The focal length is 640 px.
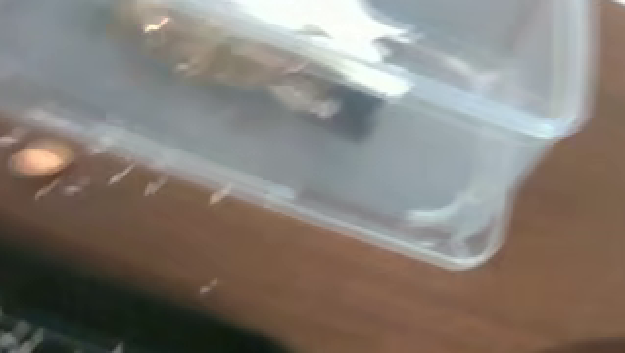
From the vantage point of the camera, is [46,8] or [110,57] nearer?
[46,8]

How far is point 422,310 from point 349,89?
114mm

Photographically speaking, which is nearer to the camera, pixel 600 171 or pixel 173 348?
pixel 173 348

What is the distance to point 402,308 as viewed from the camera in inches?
11.94

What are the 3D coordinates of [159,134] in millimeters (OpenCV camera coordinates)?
(-76, -21, 344)

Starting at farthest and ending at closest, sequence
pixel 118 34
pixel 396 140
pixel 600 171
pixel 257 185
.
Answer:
pixel 600 171 → pixel 257 185 → pixel 118 34 → pixel 396 140

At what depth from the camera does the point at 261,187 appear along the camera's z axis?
33.4 cm

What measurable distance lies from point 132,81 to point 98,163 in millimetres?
53

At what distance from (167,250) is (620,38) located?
1.363ft

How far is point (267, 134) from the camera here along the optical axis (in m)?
0.33

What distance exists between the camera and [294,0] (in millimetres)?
326

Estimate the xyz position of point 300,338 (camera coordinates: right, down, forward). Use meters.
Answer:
(-0.004, 0.072, 0.286)

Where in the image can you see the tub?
(518, 69)

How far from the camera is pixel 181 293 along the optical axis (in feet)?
0.96

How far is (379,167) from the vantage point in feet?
1.03

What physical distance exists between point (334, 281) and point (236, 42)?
0.388ft

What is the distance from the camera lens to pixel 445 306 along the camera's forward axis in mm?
308

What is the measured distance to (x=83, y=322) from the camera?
26.6 cm
